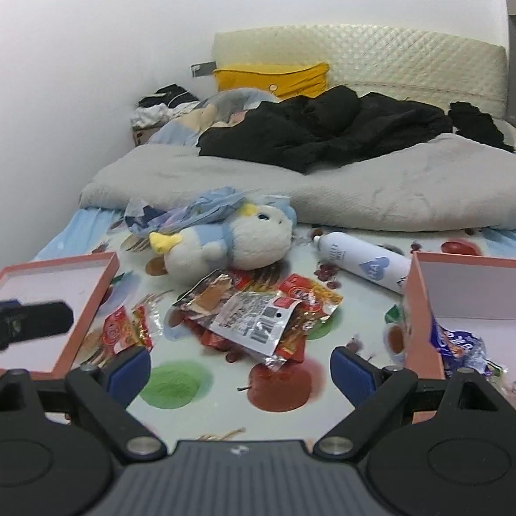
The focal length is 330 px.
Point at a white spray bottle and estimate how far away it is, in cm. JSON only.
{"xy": [363, 265], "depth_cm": 50.6}
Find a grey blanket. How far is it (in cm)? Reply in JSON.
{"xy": [367, 194], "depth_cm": 62.5}
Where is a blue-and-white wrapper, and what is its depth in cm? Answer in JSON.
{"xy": [456, 347], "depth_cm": 29.0}
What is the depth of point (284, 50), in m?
1.56
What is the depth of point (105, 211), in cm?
88.0
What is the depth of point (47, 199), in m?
1.23
